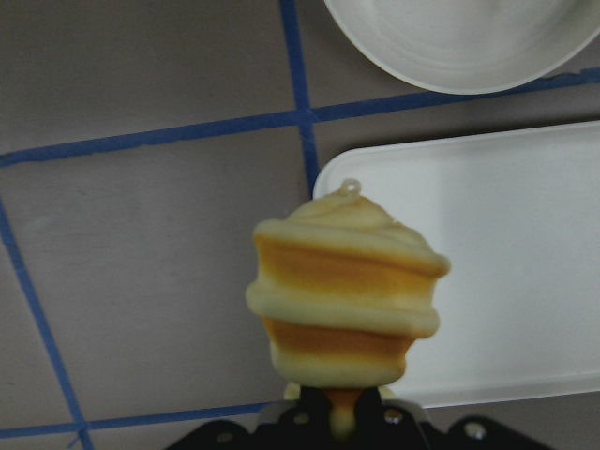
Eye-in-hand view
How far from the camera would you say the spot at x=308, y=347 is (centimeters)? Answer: About 11.8 cm.
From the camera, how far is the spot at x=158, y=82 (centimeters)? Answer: I'd estimate 29.5 cm.
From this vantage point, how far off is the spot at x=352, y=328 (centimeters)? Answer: About 11.5 cm from the camera.
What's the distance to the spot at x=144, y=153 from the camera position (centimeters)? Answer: Close to 31.1 cm.
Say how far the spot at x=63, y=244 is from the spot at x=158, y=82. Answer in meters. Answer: Straight line: 0.146 m.
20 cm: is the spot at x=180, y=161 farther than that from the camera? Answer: yes
